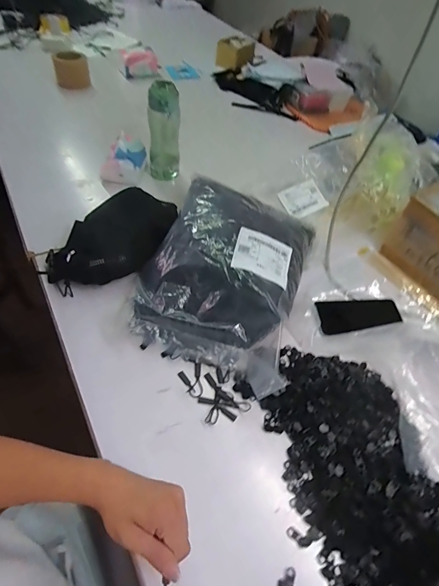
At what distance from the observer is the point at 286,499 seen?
1.461 feet

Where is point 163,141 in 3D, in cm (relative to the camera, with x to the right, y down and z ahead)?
(-13.5, -36.4, 82.7)

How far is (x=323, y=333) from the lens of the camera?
0.614 meters

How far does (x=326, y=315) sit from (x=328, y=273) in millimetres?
105

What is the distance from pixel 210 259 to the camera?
21.74 inches

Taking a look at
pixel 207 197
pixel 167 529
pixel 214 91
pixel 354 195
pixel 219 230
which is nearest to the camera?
pixel 167 529

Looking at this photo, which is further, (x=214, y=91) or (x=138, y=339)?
(x=214, y=91)

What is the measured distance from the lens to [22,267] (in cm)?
122.7

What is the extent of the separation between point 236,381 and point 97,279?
0.306 metres

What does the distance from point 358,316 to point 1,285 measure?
122.0 centimetres

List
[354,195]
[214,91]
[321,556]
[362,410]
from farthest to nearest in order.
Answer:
[214,91]
[354,195]
[362,410]
[321,556]

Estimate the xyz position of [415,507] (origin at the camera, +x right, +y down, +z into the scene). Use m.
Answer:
(0.251, 0.275, 0.441)

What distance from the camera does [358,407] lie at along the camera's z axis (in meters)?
0.514

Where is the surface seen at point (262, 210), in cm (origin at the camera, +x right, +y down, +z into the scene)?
(8.2, -15.8, 65.7)

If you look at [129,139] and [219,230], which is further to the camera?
[129,139]

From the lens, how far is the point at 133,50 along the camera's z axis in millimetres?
1240

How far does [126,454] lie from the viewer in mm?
462

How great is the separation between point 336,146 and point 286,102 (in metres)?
0.465

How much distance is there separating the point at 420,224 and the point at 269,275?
33.8 cm

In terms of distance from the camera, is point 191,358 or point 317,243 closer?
point 191,358

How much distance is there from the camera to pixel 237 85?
1.252 metres

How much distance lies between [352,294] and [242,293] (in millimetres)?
271

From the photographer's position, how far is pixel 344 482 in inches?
17.53
